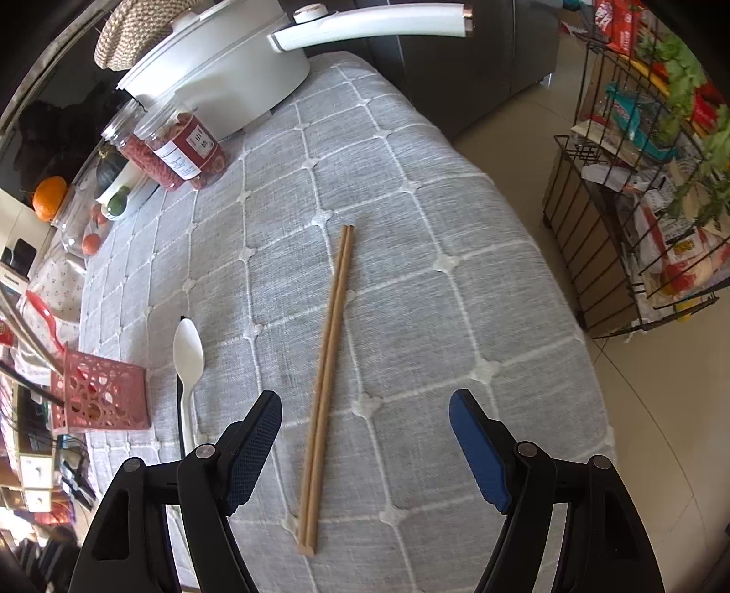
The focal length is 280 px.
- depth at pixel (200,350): 19.1 centimeters.
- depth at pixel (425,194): 18.6 centimeters.
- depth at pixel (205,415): 18.7 centimeters.
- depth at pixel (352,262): 18.7 centimeters.
